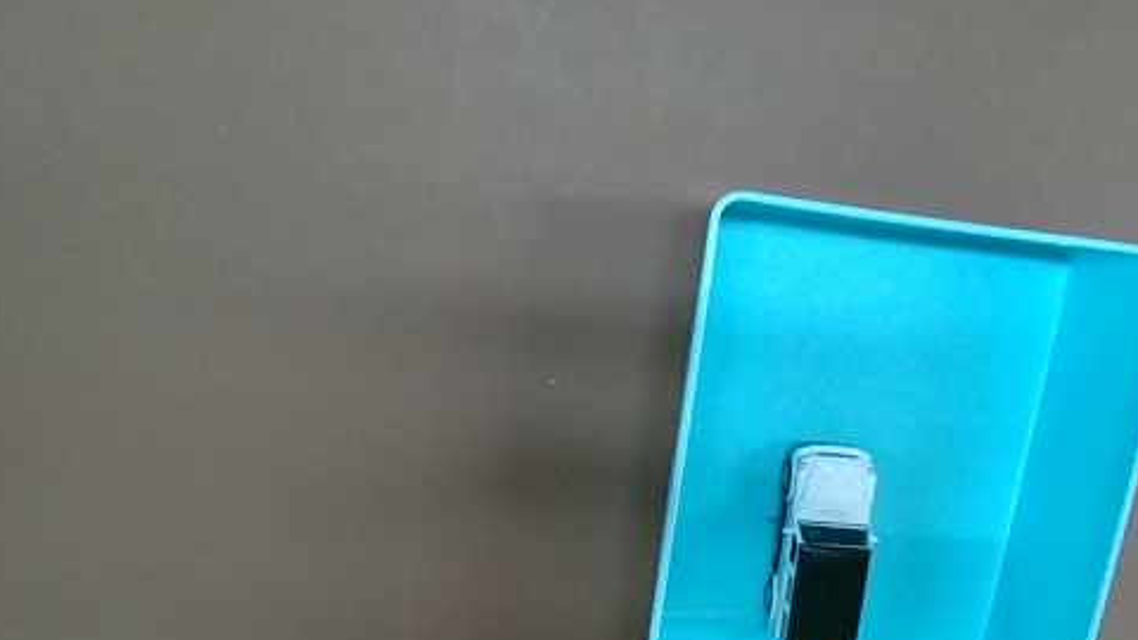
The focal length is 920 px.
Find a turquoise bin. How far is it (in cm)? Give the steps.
Location: (992, 359)
Opposite edges: (671, 478), (1120, 540)
Size in the image = sqrt((1120 - 671)^2 + (540 - 478)^2) = 453 px
Actual size ≈ 25.2 cm
Depth = focal length * actual size / size in the image = 920 * 25.2 / 453 = 51.2 cm
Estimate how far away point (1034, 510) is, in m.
0.56
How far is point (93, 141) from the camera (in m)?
0.52
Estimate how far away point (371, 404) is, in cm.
55.9
